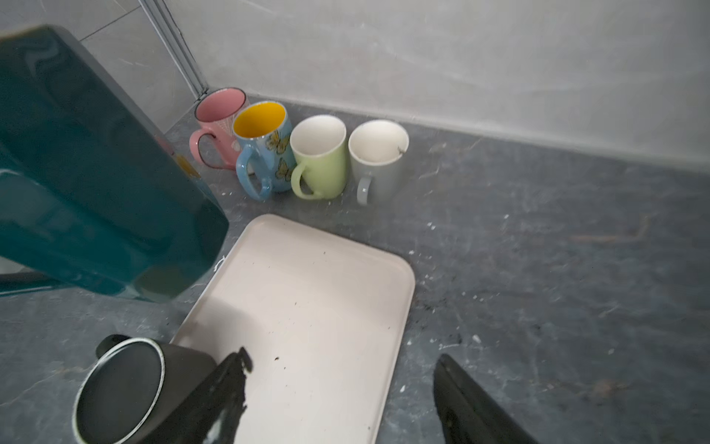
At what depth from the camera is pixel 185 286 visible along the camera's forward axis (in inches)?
5.55

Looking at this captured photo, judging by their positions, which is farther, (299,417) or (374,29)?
(374,29)

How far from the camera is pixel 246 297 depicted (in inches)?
13.78

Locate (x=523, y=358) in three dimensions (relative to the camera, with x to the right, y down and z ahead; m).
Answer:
(0.205, 0.142, 0.276)

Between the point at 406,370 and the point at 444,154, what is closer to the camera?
the point at 406,370

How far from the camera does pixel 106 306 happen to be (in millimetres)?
375

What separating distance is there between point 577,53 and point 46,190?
1.839 feet

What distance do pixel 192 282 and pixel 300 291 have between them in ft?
0.696

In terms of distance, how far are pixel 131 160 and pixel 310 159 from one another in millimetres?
237

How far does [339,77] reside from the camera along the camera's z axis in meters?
0.532

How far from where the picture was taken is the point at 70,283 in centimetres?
10.9

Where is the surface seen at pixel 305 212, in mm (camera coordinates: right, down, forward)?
(-57, -14, 419)

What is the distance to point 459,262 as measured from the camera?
34.0 cm

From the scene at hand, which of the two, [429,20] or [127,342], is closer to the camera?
[127,342]

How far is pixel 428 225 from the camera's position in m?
0.377

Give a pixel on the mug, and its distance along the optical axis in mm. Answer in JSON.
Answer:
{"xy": [96, 173], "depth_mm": 101}

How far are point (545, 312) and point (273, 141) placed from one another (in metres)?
0.407

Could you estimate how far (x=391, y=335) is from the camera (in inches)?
11.87
